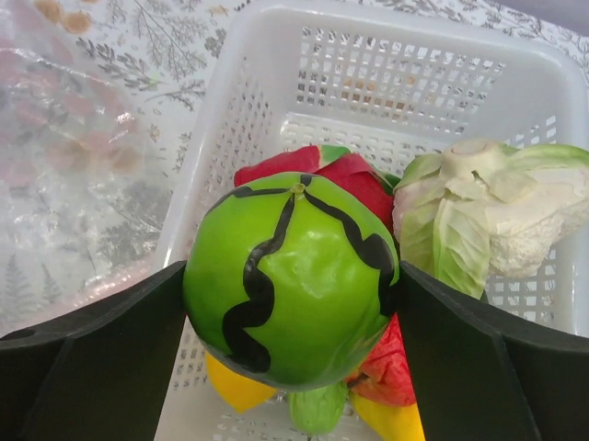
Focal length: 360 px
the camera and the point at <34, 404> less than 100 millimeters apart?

Yes.

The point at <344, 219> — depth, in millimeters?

117 millimeters.

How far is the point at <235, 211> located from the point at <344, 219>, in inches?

1.4 inches.

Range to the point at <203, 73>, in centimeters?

37.8 centimeters.

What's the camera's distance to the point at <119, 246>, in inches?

13.0 inches.

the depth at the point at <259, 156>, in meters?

0.331 meters.

